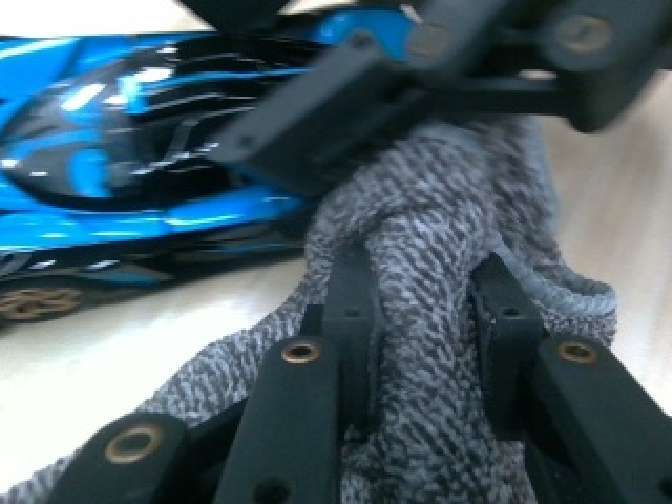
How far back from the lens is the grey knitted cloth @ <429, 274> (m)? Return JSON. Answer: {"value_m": 0.072}
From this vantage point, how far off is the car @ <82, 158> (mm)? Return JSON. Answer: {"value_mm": 104}
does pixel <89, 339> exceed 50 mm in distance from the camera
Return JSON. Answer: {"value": true}
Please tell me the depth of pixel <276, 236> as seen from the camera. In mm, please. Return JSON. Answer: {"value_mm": 111}
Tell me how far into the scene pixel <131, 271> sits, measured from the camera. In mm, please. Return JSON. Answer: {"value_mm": 104}
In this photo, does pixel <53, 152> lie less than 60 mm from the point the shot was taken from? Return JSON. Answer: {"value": false}
